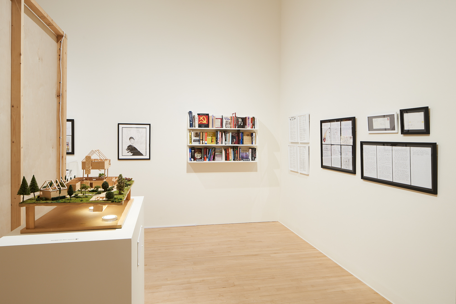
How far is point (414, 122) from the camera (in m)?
2.19
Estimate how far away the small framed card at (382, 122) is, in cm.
250.2
